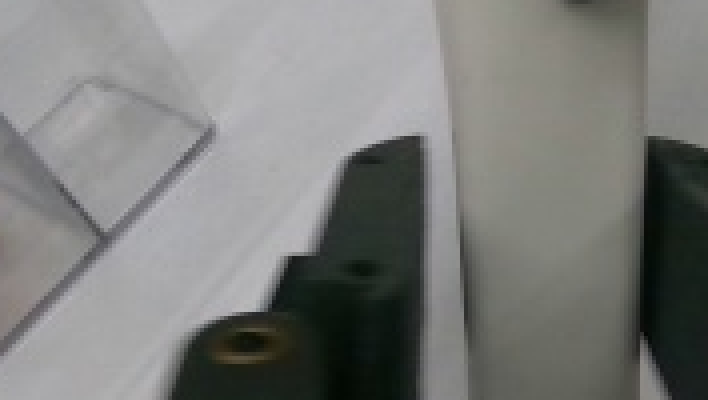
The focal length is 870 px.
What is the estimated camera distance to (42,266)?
21.2 cm

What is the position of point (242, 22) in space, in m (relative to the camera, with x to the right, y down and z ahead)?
(-0.033, -0.054, 0.270)

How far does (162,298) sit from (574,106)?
0.15m

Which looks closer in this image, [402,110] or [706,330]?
[706,330]

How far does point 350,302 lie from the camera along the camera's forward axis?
0.07 m

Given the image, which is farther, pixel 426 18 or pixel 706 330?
pixel 426 18

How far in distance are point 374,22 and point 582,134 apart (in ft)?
0.59

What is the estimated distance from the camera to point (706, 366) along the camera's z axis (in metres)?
0.08

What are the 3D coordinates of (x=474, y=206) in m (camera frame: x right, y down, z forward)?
(0.012, 0.001, 0.088)

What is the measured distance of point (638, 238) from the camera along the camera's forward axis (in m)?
0.09

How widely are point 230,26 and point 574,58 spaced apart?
20.4cm

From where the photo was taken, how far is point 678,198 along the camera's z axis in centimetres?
8.4

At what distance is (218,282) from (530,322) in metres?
0.13

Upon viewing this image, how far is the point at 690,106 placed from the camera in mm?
198

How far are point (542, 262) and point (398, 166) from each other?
22mm

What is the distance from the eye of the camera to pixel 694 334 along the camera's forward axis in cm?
8.1

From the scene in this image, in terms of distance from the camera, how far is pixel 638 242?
0.282ft

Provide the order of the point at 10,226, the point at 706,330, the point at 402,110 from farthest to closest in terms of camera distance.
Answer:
the point at 402,110
the point at 10,226
the point at 706,330

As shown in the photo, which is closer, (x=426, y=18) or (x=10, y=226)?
(x=10, y=226)

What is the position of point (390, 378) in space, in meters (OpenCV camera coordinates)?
(0.003, 0.015, 0.075)

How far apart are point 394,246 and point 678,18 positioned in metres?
0.17

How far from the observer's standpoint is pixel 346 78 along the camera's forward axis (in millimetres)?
240

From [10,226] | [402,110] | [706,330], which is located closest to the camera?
[706,330]
